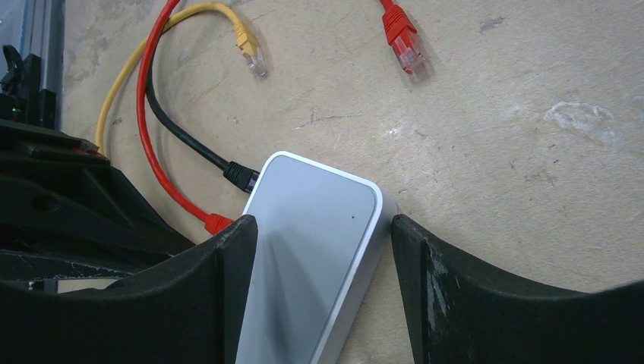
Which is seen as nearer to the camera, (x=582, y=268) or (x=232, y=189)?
(x=582, y=268)

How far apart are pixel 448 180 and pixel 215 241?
10.2 centimetres

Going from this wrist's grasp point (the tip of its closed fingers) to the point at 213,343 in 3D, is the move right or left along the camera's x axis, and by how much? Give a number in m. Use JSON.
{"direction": "left", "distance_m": 0.031}

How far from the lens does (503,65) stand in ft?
0.489

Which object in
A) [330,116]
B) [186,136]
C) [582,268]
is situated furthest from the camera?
[186,136]

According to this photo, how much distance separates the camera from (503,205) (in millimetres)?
135

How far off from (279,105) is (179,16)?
16.1cm

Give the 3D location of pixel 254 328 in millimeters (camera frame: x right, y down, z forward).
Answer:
(-34, 66, 151)

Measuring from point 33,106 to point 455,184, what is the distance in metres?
0.473

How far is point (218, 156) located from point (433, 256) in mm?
159

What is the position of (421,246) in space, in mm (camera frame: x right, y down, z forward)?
(31, 20, 110)

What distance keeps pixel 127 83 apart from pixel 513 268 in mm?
343

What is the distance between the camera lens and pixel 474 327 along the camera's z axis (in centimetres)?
6.7

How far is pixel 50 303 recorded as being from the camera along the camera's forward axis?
0.042 m

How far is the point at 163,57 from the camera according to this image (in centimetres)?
28.9

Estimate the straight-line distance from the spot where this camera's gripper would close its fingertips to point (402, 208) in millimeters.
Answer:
41

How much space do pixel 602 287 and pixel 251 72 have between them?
8.66 inches

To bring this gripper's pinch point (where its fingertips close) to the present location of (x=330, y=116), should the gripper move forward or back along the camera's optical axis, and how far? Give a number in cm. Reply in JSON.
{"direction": "forward", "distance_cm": 3.9}

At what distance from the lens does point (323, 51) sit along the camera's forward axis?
20.2cm

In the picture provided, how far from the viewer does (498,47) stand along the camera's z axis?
0.499 ft

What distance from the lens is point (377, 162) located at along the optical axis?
0.547ft

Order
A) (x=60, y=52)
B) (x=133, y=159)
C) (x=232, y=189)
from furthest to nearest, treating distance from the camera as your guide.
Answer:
1. (x=60, y=52)
2. (x=133, y=159)
3. (x=232, y=189)

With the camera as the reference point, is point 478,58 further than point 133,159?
No

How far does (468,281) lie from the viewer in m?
0.079

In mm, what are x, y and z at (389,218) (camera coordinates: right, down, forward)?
(27, 14, 146)

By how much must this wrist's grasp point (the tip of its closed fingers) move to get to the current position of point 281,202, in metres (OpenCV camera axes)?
(-0.021, -0.018, 0.013)
